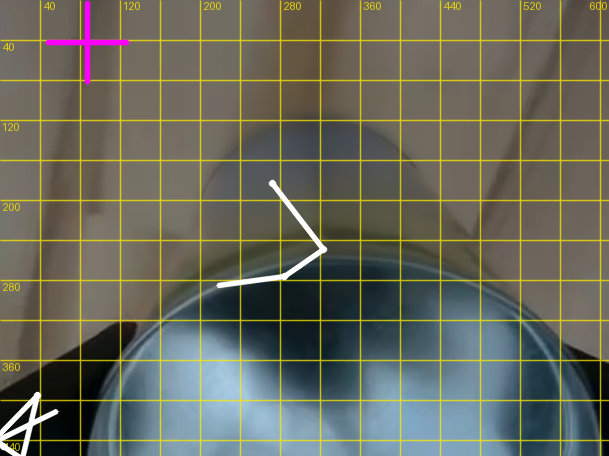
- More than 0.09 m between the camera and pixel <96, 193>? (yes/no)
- yes
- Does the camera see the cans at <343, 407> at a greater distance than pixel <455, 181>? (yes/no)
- no
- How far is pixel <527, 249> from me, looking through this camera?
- 0.224 m from the camera.
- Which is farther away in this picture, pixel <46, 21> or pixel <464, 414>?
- Pixel <46, 21> sits farther back.
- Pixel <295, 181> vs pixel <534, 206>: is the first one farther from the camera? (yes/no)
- no
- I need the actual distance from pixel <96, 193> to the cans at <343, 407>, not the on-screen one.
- Around 0.161 m.
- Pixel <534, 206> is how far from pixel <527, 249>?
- It comes to 0.017 m.
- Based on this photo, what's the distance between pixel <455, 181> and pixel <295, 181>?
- Roughly 0.127 m in a straight line.
